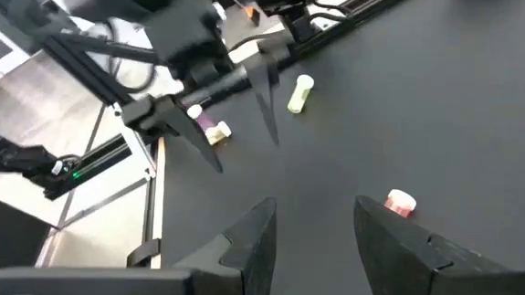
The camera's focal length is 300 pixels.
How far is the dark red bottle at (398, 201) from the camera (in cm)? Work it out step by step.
True size ≈ 2.8 cm
Endpoints: (387, 196), (414, 209)
Size in the image = √((414 − 387)² + (209 − 196)²) = 30 px
Depth = focal length × true size / size in the image = 300 × 2.8 / 30 = 28.0 cm
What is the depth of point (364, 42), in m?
0.513
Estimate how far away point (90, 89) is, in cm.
50.5
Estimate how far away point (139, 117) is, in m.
0.272
